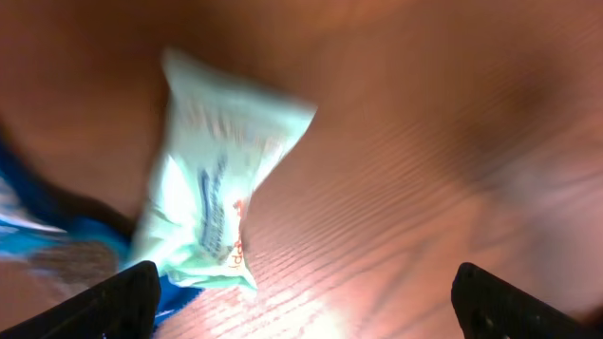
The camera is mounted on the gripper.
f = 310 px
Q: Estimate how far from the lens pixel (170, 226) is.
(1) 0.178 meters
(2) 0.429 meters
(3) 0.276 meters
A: (1) 0.178 meters
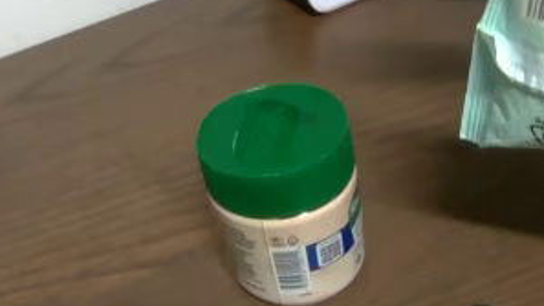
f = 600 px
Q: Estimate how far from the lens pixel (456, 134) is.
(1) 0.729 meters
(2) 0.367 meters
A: (2) 0.367 meters
